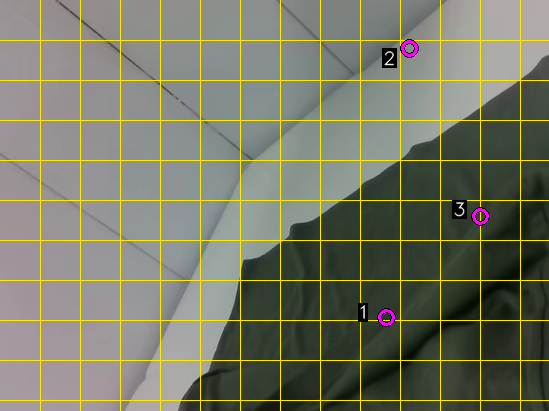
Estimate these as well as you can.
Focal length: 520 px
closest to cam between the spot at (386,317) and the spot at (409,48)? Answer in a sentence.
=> Of the spot at (409,48) and the spot at (386,317), the one nearer the lens is the spot at (386,317).
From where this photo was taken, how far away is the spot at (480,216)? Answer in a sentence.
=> Looking through the camera, the spot at (480,216) is about 43.7 centimeters away.
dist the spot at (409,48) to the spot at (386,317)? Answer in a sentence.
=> The spot at (386,317) lies at a distance from the spot at (409,48) of about 56.7 centimeters.
